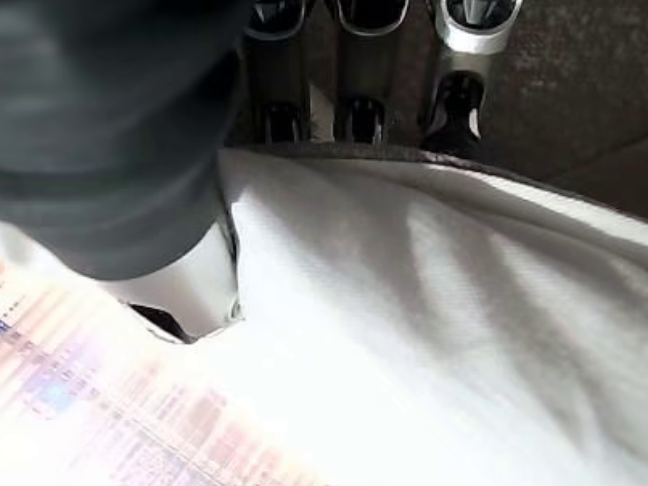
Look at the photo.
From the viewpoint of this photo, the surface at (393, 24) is 11 cm away.
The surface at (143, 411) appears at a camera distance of 85 cm.
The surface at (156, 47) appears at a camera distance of 6 cm.
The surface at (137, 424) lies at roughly 84 cm from the camera.
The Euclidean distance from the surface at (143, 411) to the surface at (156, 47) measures 90 cm.
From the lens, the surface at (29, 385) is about 79 cm away.
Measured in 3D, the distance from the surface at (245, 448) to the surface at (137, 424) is 20 cm.
